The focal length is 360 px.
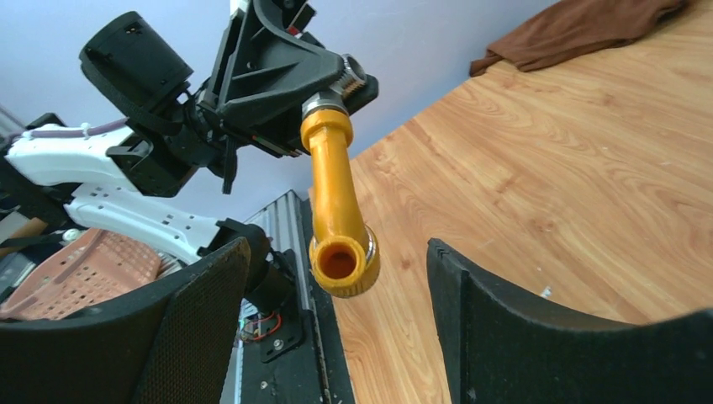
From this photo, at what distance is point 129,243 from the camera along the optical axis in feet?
2.795

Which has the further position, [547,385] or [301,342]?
[301,342]

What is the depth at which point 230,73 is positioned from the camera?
22.5 centimetres

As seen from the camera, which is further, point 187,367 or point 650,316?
point 650,316

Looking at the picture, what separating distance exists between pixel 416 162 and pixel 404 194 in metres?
0.075

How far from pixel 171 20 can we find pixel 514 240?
63.2 cm

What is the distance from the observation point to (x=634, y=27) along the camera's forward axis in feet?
1.742

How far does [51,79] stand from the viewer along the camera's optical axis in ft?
1.994

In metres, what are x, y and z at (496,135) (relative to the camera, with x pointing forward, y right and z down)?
(0.561, 0.223, -0.099)

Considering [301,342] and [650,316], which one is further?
[301,342]

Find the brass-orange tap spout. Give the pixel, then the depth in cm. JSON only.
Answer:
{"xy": [335, 194], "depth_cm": 15.8}

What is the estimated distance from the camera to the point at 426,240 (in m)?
0.487

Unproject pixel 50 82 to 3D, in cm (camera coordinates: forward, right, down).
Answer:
(61.0, -51.5, -20.0)

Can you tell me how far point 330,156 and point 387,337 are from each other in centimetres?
30.5

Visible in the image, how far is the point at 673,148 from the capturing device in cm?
38.3

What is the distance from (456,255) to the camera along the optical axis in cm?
12.3

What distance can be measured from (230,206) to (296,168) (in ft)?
0.561

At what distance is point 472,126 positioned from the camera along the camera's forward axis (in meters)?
0.614
